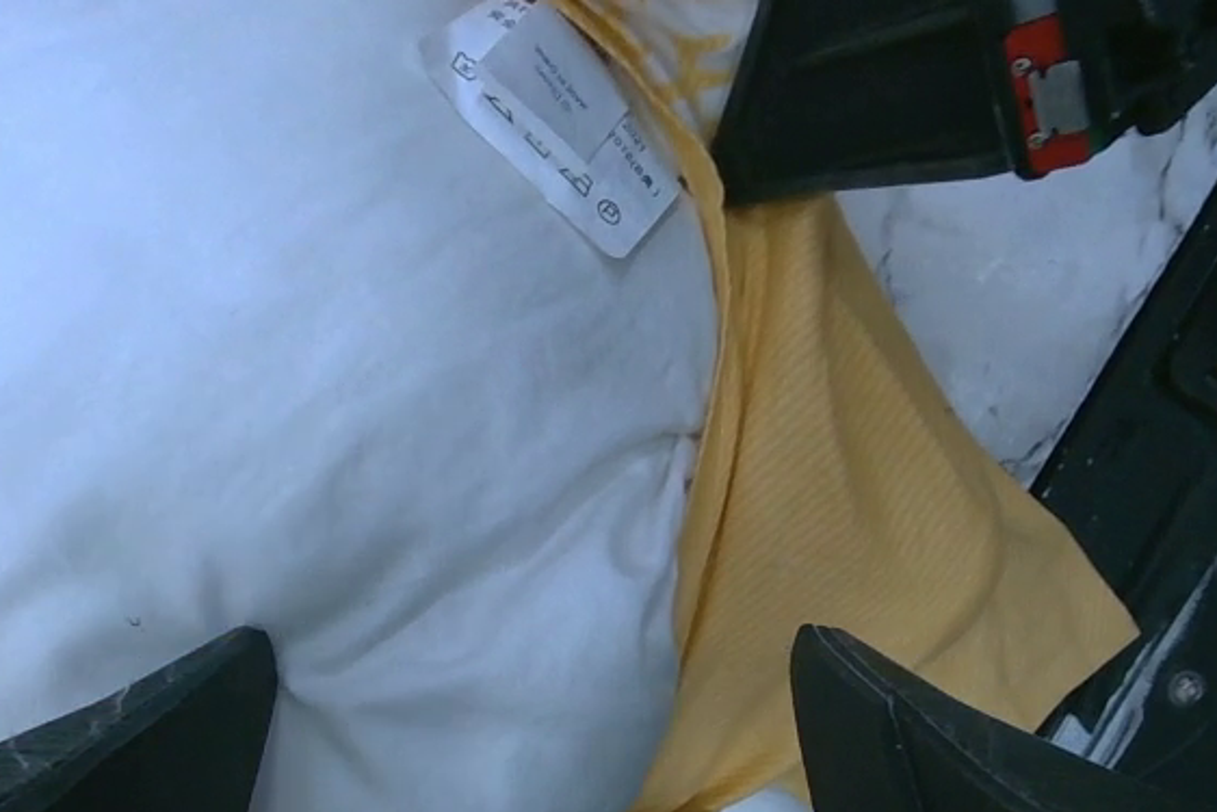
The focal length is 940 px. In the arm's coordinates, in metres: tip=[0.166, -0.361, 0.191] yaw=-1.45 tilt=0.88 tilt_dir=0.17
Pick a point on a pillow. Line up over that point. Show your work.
Pillow: pixel (154, 325)
Spot straight below the gripper: (546, 638)
Gap right in the picture ≈ -0.059 m
Gap up in the picture ≈ 0.051 m
Picture right, in the arm's axes = (cos(yaw), sin(yaw)) = (cos(-1.45), sin(-1.45)) = (0.121, -0.993)
Picture up, in the arm's axes = (-sin(yaw), cos(yaw)) = (0.993, 0.121)
Move = gap right * picture right + gap up * picture up = -0.059 * (0.121, -0.993) + 0.051 * (0.993, 0.121) = (0.044, 0.065) m
New position = tip + move = (0.166, -0.361) + (0.044, 0.065) = (0.210, -0.296) m
Distance to move = sqrt(0.044^2 + 0.065^2) = 0.078 m
Already lined up (within 0.02 m)? 0.078 >= 0.02, so no
